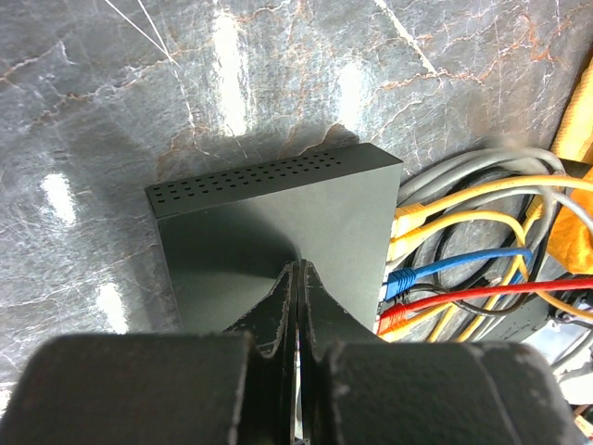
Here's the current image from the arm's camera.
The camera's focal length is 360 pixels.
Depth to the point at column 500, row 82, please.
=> About 20.0cm.
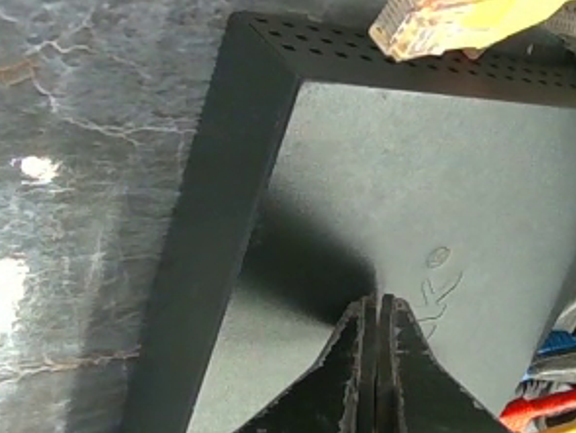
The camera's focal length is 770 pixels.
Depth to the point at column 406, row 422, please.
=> About 8.8cm.
